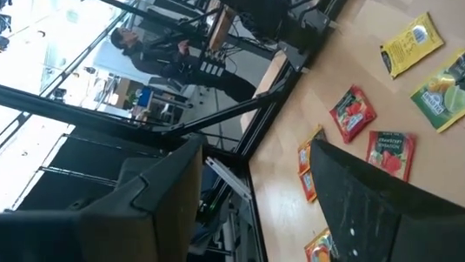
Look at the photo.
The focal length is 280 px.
How far must I translate sideways so my jaws align with the yellow sachet @ [418, 41], in centimetres? No need to be exact. Answer in JSON. Count right as positive. Answer: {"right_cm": 23}
What's the lateral misalignment of the red sachet @ [352, 113] relative to the jaws, in centimetres? No need to be exact. Answer in JSON. Count right as positive. Answer: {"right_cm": 17}
I need the distance between the fingertips and the green-and-yellow tea sachet @ [464, 80]. Report lengths in centimetres. No need to be exact. Answer in JSON. Answer: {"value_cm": 30}
